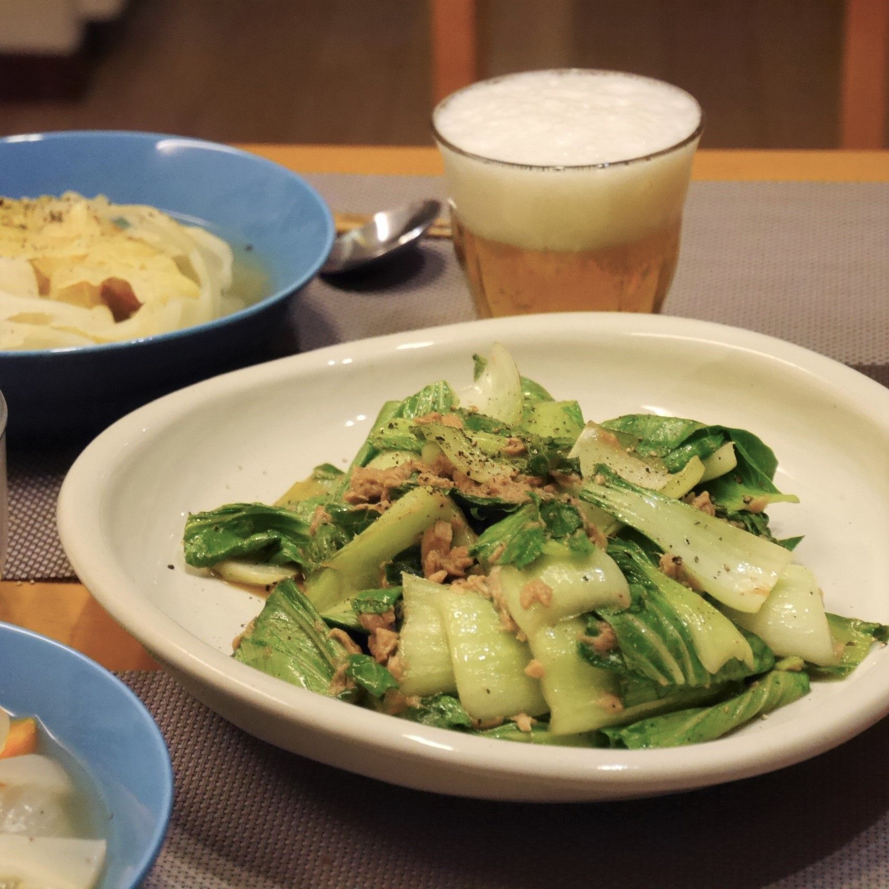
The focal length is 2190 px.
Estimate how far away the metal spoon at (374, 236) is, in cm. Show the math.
Edges: (326, 260), (441, 208)
Physical size across the view: about 4.7 cm
Size in the image = sqrt((441 - 326)^2 + (260 - 208)^2) = 126 px
Depth = focal length * physical size / size in the image = 2190 * 4.7 / 126 = 81.7 cm
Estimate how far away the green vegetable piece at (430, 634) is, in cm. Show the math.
Edges: (415, 575), (425, 695)
Physical size across the view: about 3.3 cm
Size in the image = sqrt((425 - 415)^2 + (695 - 575)^2) = 120 px
Depth = focal length * physical size / size in the image = 2190 * 3.3 / 120 = 60.2 cm
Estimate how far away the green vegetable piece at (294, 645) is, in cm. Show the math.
Edges: (242, 635), (354, 686)
Physical size across the view: about 3.4 cm
Size in the image = sqrt((354 - 242)^2 + (686 - 635)^2) = 123 px
Depth = focal length * physical size / size in the image = 2190 * 3.4 / 123 = 60.5 cm
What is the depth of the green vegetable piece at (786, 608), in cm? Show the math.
Edges: (782, 573), (836, 661)
Physical size across the view: about 2.9 cm
Size in the image = sqrt((836 - 782)^2 + (661 - 573)^2) = 103 px
Depth = focal length * physical size / size in the image = 2190 * 2.9 / 103 = 61.7 cm
